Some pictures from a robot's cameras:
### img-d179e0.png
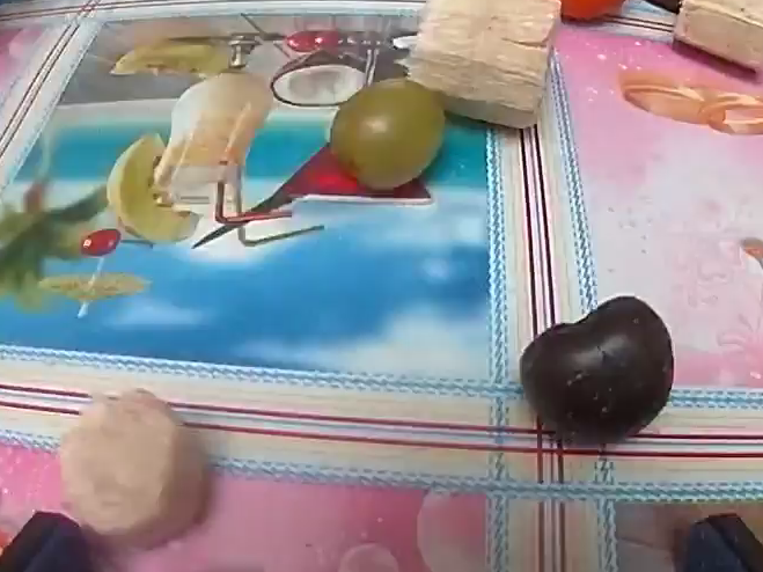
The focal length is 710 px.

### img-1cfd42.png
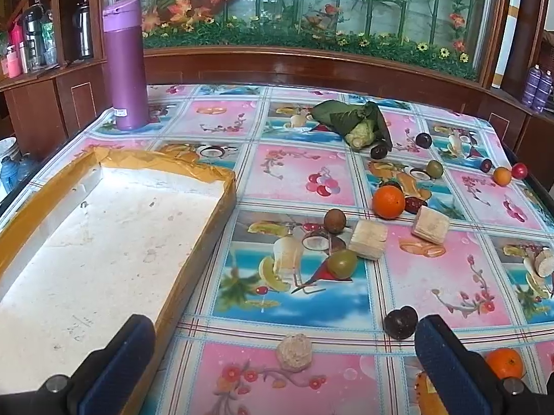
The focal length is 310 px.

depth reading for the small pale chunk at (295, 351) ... 19 cm
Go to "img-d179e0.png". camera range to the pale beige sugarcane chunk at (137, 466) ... 10 cm
